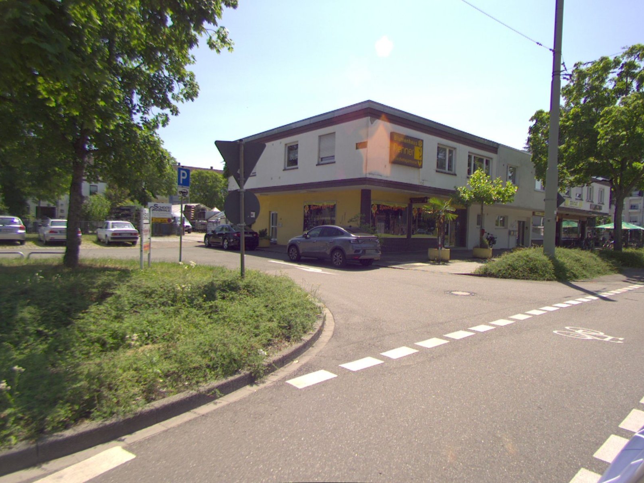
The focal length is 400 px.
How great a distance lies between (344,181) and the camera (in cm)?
1927

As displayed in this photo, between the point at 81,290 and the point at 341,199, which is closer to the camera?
the point at 81,290

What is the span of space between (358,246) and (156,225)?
25456 millimetres

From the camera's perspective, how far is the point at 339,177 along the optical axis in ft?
64.0

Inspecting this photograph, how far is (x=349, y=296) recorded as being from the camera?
29.5 feet

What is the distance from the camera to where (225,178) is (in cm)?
2863

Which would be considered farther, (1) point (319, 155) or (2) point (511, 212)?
(2) point (511, 212)

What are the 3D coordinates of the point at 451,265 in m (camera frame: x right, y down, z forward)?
(5.18, 0.91, 15.96)

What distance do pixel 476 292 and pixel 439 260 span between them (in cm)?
757

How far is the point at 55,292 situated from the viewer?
194 inches

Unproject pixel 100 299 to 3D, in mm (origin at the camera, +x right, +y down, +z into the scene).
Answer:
(-2853, 712, 5185)

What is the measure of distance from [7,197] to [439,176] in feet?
108

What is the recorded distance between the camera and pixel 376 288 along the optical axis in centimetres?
1021

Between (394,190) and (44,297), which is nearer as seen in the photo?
(44,297)

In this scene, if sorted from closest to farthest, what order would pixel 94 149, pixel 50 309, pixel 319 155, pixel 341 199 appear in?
pixel 50 309 → pixel 94 149 → pixel 319 155 → pixel 341 199

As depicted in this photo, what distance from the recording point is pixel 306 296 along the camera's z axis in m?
7.95

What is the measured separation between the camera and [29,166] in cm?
1169

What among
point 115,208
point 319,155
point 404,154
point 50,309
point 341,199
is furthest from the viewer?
point 115,208

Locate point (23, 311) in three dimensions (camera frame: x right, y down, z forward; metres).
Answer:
(-3.25, 0.73, 4.41)

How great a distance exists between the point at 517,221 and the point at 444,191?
514 inches

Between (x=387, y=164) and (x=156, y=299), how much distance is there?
1513cm

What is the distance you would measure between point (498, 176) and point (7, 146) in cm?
2489

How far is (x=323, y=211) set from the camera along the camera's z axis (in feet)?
79.3
